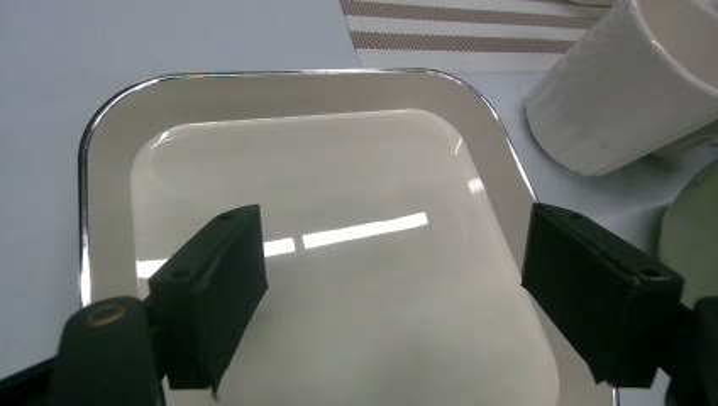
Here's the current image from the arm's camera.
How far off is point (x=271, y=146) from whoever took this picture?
0.144 m.

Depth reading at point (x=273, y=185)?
0.139 m.

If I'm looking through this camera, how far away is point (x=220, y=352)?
0.069 m.

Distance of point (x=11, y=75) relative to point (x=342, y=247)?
0.134 m.

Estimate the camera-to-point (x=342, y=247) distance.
0.138 m.

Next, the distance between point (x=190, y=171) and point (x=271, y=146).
0.031 m.

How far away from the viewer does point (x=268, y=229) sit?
0.132 m.

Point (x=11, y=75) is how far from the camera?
0.131 m.

